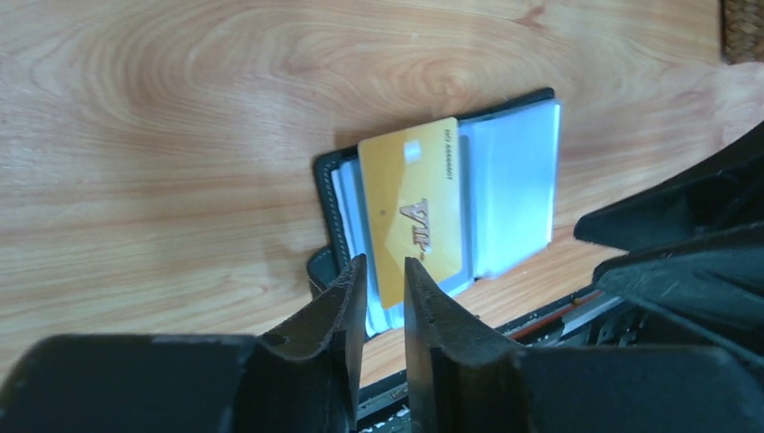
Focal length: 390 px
L/R of the yellow credit card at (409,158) w.r.t. gripper = right
the card holder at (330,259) depth along approach from the gripper tips (meters) = 0.019
gripper lateral delta to the card holder (meters; count right as positive) = -0.026
